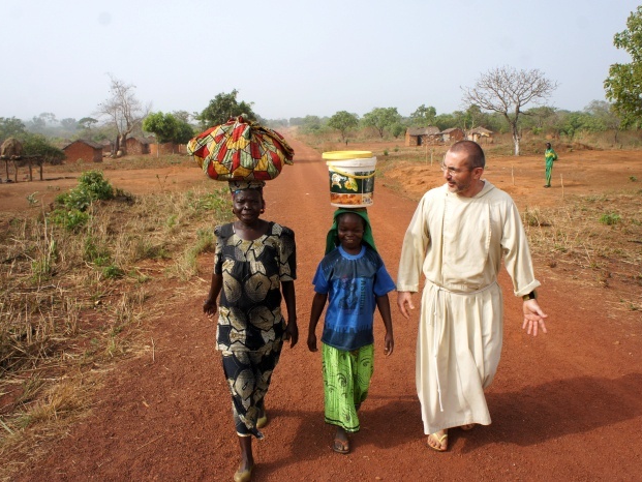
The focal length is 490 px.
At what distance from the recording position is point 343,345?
2848 millimetres

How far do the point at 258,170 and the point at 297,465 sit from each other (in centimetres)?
175

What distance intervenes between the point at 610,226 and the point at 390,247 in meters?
4.44

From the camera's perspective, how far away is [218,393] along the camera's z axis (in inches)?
147

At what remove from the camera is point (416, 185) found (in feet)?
52.7

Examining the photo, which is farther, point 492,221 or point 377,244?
point 377,244

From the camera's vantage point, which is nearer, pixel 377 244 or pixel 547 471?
pixel 547 471

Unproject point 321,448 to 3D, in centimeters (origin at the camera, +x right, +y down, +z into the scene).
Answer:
(0, 130, 306)

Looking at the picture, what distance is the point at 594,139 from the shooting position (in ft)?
128

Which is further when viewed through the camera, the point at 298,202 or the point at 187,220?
the point at 298,202

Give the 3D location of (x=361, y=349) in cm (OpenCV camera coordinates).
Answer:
(24, 64, 292)

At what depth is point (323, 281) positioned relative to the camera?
2.90 metres

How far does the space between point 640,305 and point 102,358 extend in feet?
18.0

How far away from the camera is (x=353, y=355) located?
9.55ft

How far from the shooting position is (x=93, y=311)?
17.3ft

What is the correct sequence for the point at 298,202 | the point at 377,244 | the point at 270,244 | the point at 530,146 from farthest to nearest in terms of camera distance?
the point at 530,146, the point at 298,202, the point at 377,244, the point at 270,244

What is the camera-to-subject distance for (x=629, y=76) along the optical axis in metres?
8.55

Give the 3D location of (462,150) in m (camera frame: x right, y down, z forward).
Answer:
(0.79, -0.50, 2.72)

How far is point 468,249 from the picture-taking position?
2.86 m

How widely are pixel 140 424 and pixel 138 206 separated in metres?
9.15

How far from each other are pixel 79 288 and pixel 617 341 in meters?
5.74

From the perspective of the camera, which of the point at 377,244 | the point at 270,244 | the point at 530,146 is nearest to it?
the point at 270,244

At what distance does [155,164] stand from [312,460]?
29236 millimetres
